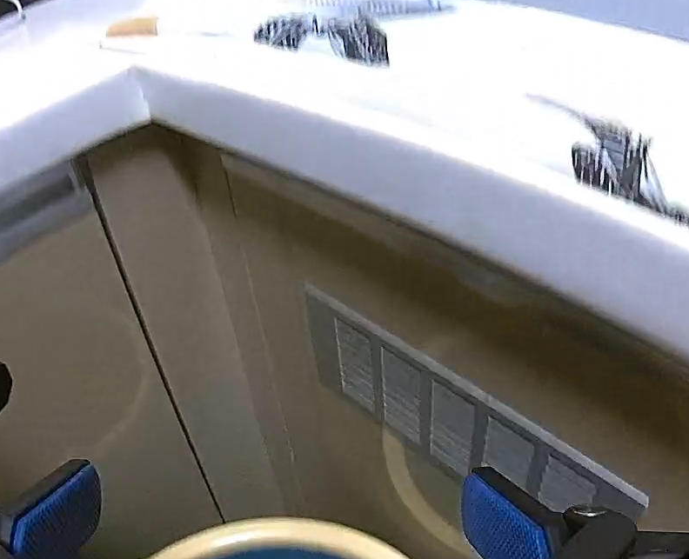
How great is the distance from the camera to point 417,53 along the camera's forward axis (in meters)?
0.259

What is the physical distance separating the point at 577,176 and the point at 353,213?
5.70 inches

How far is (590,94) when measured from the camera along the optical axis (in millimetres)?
218

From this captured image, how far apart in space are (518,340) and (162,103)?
23.7 centimetres

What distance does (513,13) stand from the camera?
329 mm

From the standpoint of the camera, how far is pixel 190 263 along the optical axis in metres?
0.468

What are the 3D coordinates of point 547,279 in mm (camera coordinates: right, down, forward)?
(69, -1, 215)

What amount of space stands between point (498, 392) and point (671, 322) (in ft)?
0.427

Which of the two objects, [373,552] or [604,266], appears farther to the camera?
[373,552]

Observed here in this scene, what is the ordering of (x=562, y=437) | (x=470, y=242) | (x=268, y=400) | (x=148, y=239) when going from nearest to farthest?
1. (x=470, y=242)
2. (x=562, y=437)
3. (x=148, y=239)
4. (x=268, y=400)

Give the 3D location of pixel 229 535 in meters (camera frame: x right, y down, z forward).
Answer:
(-0.089, 0.201, 0.477)

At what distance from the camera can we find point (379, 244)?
1.034ft

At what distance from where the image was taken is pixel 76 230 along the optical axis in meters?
0.389

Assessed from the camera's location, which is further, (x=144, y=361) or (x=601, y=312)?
(x=144, y=361)

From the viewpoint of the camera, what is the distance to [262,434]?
604 mm

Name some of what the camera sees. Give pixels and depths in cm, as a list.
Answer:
- white L-shaped worktop [377,122]: 24.6 cm

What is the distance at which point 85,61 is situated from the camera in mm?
390

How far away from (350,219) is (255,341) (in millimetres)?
206
